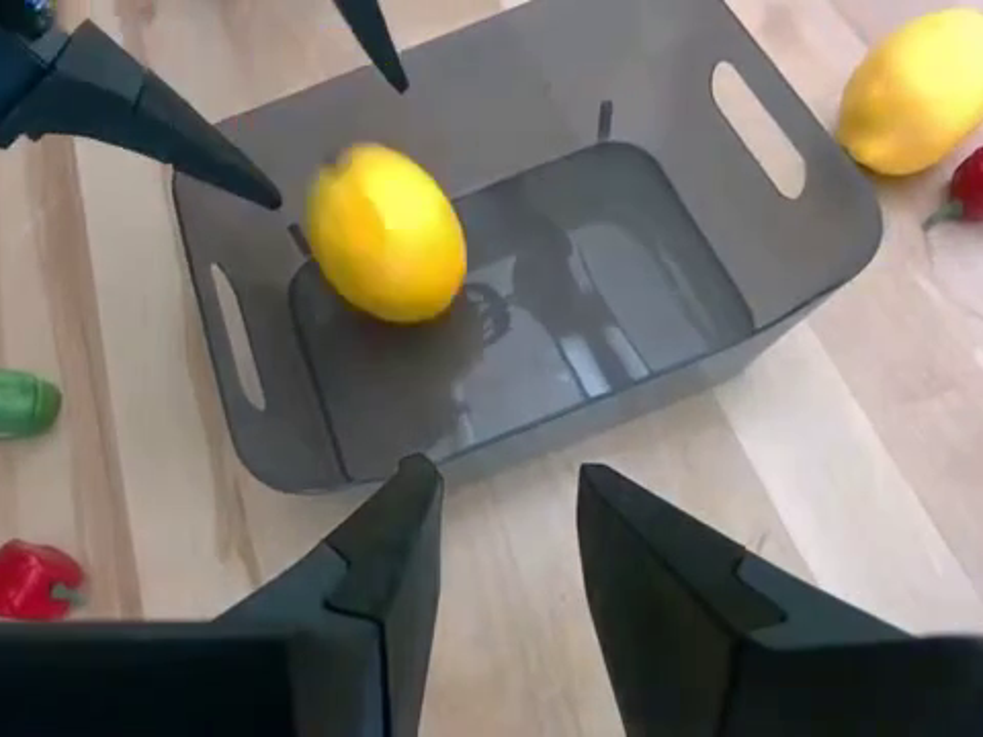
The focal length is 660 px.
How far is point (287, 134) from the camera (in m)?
0.240
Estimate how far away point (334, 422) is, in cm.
26.9
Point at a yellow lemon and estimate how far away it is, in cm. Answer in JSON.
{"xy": [930, 80], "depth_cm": 23.7}
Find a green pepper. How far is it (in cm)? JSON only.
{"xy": [7, 406], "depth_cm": 27.2}
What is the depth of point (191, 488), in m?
0.269
